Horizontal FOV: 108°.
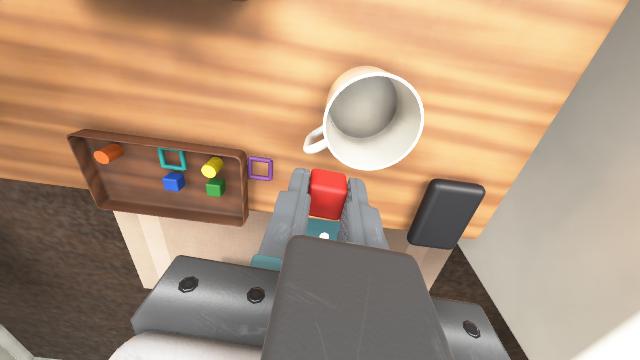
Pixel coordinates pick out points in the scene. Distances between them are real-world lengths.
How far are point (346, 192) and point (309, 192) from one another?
2.2cm

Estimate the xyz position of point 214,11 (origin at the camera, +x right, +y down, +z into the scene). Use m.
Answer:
(-0.128, -0.204, 0.287)

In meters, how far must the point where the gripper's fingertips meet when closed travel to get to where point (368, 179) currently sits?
0.249

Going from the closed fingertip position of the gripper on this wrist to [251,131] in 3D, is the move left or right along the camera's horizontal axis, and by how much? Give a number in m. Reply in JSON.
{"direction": "left", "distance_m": 0.109}

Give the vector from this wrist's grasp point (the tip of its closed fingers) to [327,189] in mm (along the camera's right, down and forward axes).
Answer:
(1, -2, -19)

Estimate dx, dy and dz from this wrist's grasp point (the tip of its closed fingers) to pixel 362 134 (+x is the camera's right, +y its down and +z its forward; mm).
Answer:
(59, -74, 192)

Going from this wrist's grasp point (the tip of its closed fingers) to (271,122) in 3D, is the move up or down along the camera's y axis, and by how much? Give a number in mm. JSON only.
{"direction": "up", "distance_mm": 93}

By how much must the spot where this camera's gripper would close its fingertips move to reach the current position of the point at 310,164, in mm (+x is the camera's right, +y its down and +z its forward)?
(-19, -32, 228)

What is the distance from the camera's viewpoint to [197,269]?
66mm

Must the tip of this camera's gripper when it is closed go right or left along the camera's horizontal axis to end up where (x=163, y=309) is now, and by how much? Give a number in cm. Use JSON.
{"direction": "left", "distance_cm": 4.1}

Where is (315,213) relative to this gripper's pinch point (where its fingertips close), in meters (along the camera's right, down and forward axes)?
(-0.007, 0.014, -0.010)

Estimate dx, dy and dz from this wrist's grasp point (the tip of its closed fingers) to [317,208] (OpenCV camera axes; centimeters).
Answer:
(-0.5, 1.0, -1.2)

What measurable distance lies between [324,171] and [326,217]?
0.030 meters

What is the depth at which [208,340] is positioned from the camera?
0.175 ft

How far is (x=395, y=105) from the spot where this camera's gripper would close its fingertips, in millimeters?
225

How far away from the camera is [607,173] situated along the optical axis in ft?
1.148

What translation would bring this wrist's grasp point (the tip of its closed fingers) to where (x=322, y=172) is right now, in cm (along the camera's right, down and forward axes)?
(-0.2, -1.2, -0.5)

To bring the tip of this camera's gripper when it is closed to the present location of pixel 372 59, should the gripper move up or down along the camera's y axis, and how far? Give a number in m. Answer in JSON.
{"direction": "up", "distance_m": 0.162}

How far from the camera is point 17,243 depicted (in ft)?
5.449

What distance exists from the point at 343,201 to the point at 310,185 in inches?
0.88
